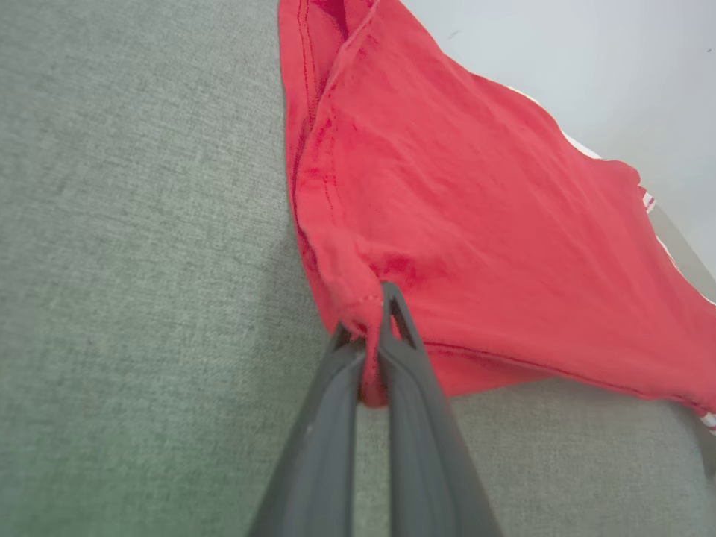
### Report the depth value at pixel (x=499, y=47). In inches, please.
Approx. 22.0 inches

### Next, the distance between pixel (x=523, y=282) and pixel (x=263, y=76). In inches, please.
Approx. 6.8 inches

### Distance between pixel (x=135, y=512) and pixel (x=102, y=81) please
In inches, please.
Approx. 5.7 inches

### which of pixel (x=523, y=282) and pixel (x=714, y=250) does the camera see from farther away
Pixel (x=714, y=250)

### what depth is pixel (x=256, y=123) at
In inches, please.
Approx. 6.4 inches

### Less than 3 inches from the camera: is that where pixel (x=102, y=81) is?
No

